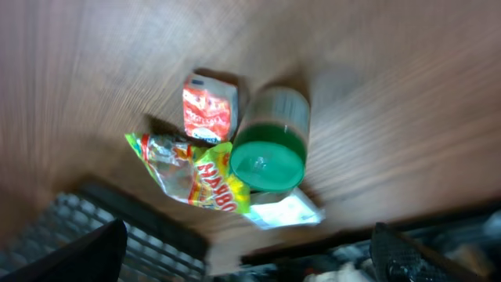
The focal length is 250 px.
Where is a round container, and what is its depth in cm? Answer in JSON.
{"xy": [270, 144], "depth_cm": 19.6}
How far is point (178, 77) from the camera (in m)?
0.277
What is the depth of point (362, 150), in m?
0.288
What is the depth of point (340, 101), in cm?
25.1
